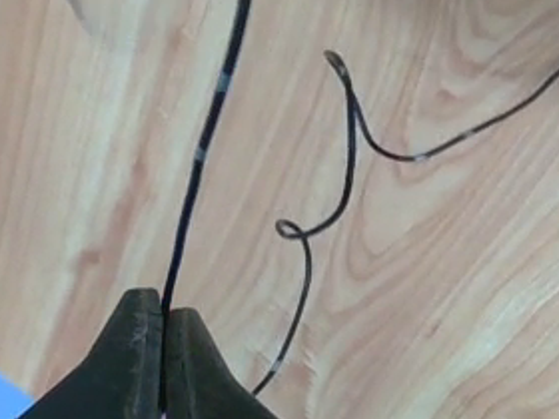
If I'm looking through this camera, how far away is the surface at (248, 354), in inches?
13.1 inches.
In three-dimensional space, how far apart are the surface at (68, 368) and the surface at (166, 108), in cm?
15.9 centimeters.
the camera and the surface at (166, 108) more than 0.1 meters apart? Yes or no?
Yes.
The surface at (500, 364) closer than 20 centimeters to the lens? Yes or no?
No.
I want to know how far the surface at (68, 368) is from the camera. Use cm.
38.9 centimeters.
